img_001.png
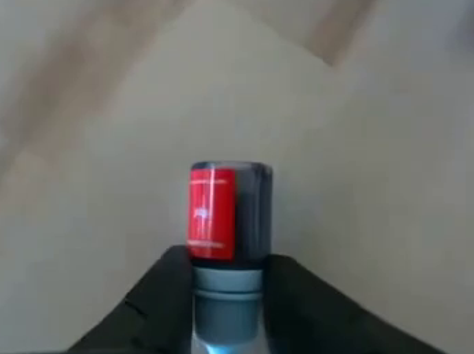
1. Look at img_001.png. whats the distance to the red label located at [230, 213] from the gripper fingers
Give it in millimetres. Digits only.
22
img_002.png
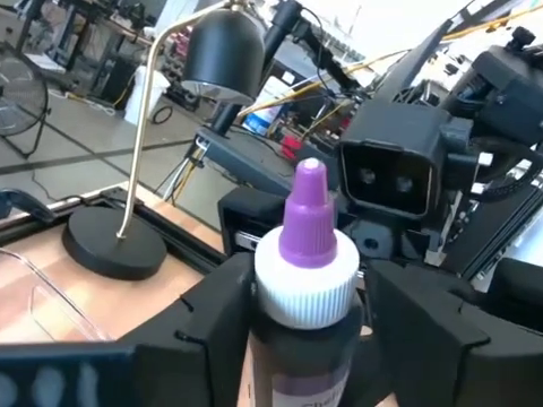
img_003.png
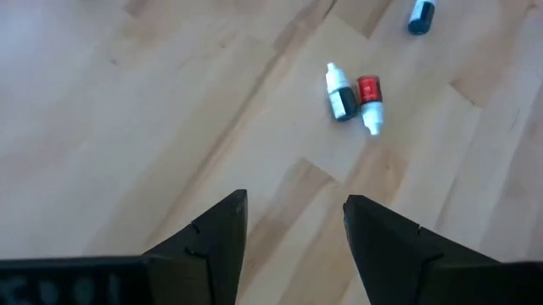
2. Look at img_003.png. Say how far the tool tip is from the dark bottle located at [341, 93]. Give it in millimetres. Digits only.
149
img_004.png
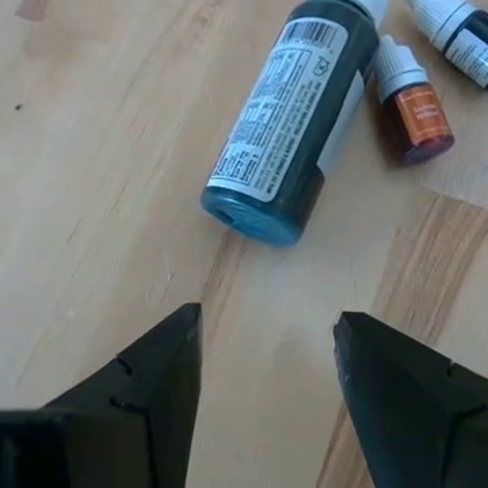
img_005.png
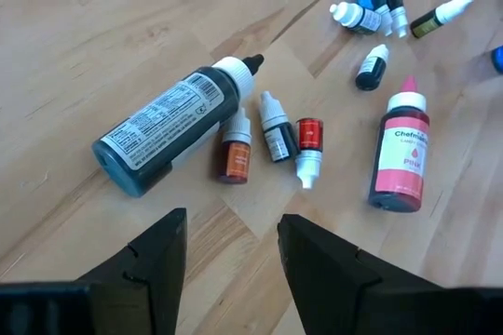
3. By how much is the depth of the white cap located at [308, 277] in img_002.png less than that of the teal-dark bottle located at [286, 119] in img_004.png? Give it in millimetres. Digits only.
46
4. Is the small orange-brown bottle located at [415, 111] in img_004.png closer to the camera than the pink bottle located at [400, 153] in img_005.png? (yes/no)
yes
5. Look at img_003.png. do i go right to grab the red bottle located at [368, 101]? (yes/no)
yes
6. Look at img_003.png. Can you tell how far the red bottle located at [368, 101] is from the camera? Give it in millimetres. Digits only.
234
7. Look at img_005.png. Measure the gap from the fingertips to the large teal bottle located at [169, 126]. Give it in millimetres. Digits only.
69
